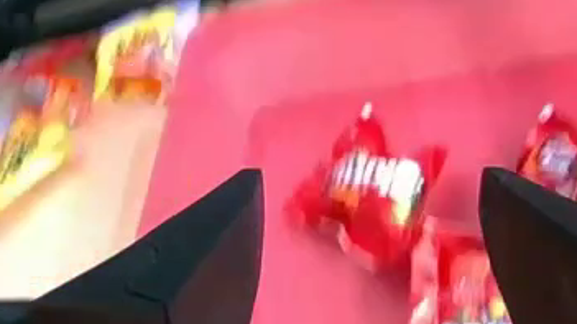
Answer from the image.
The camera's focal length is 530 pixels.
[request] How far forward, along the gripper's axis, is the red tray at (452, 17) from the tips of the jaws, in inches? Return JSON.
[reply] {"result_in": 6.8}
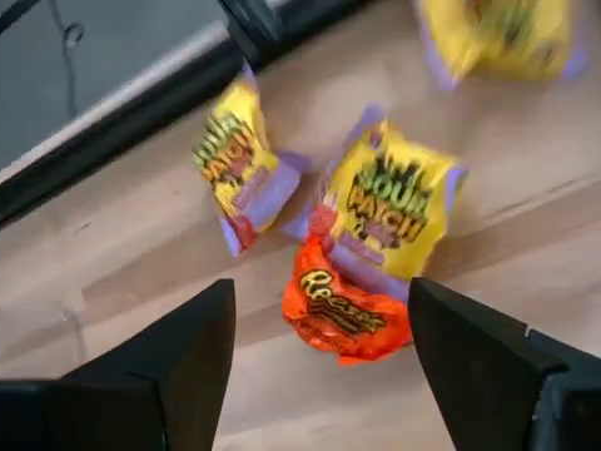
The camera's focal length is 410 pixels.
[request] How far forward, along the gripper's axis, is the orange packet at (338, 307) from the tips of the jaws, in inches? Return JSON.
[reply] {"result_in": 2.5}
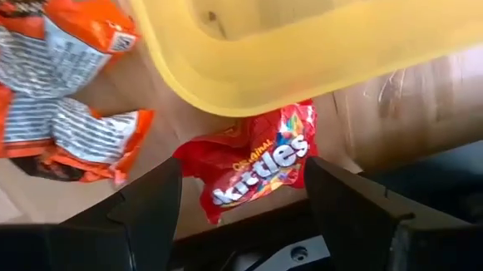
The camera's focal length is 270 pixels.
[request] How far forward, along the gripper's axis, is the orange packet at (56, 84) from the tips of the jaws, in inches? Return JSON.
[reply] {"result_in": 0.3}
